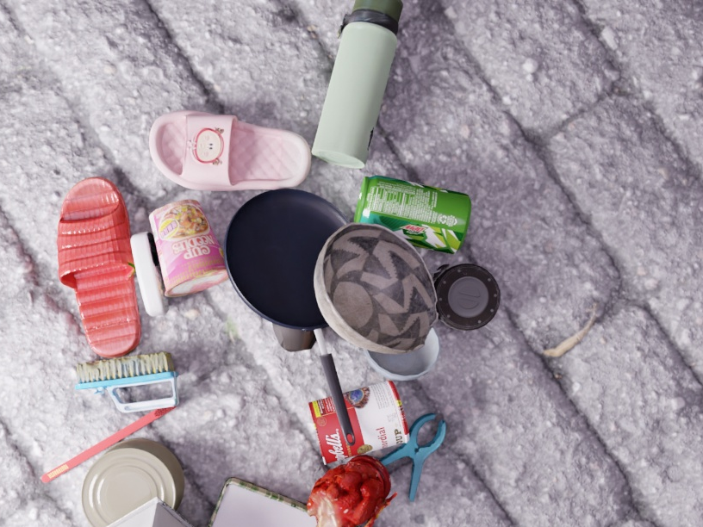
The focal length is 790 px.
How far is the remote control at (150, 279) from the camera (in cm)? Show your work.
Edge pixels: (138, 233), (157, 316)
True span across the view ≈ 11.5 cm
Span in the image = sqrt((157 - 138)^2 + (316 - 233)^2) = 85 px
Distance = focal length * true span / span in the image = 790 * 11.5 / 85 = 106.9 cm
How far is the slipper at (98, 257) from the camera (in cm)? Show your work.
Edge pixels: (86, 178), (107, 358)
True span across the view ≈ 24.4 cm
Span in the image = sqrt((107 - 86)^2 + (358 - 178)^2) = 181 px
Distance = focal length * true span / span in the image = 790 * 24.4 / 181 = 106.5 cm
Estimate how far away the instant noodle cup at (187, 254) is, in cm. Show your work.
Edge pixels: (177, 201), (197, 292)
True span across the view ≈ 12.5 cm
Span in the image = sqrt((197 - 177)^2 + (292 - 201)^2) = 93 px
Distance = focal length * true span / span in the image = 790 * 12.5 / 93 = 106.2 cm
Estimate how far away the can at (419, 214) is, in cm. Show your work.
Edge pixels: (357, 202), (468, 225)
True span across the view ≈ 15.3 cm
Span in the image = sqrt((468 - 357)^2 + (225 - 202)^2) = 113 px
Distance = focal length * true span / span in the image = 790 * 15.3 / 113 = 107.0 cm
